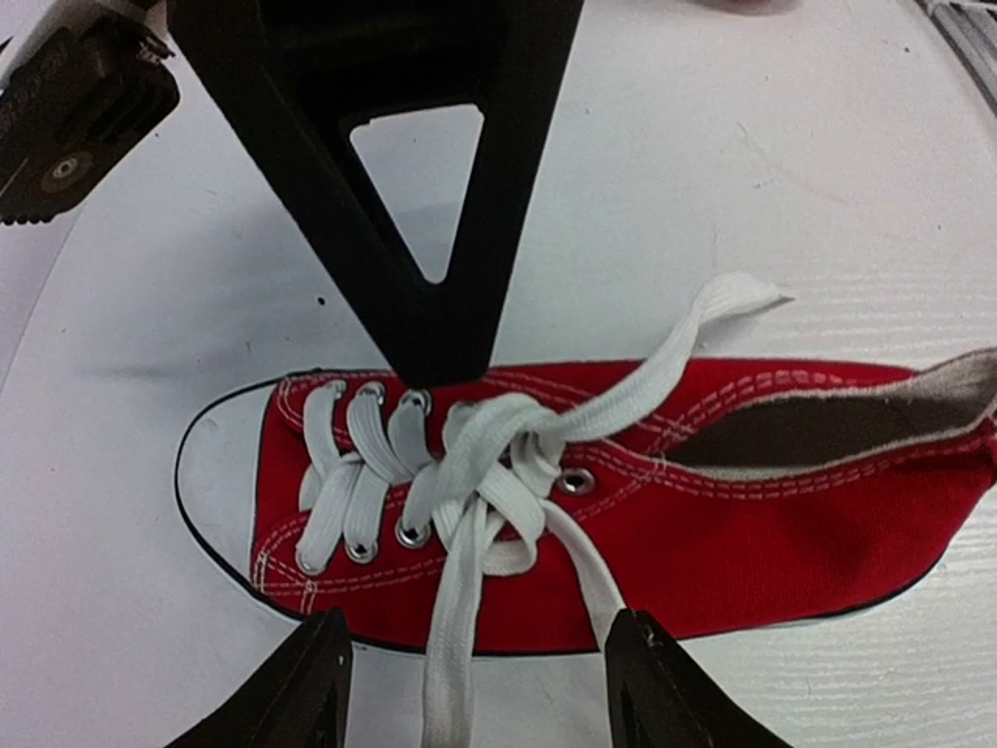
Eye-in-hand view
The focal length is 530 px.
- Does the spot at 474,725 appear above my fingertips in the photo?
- No.
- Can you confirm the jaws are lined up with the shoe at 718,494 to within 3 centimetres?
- no
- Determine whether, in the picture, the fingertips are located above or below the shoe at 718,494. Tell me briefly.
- The fingertips appear below the shoe at 718,494 in the picture.
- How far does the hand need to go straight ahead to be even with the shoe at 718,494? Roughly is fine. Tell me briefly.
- 3 centimetres or so.
